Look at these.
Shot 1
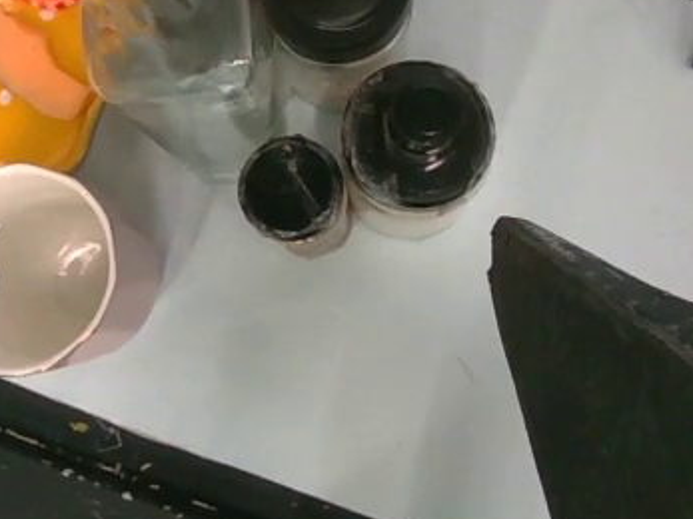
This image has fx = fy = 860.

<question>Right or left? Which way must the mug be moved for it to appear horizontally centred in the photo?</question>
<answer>right</answer>
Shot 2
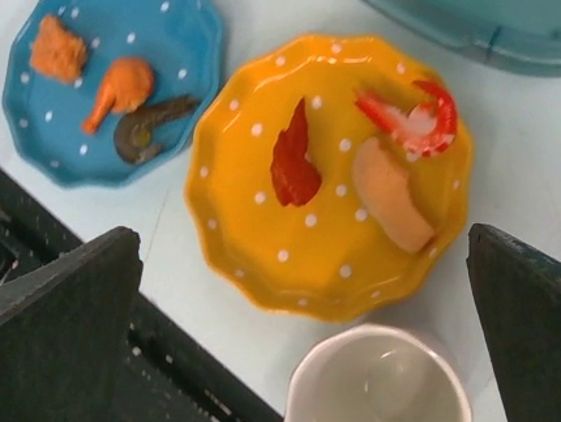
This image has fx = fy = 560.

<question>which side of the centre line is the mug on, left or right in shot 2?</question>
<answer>right</answer>
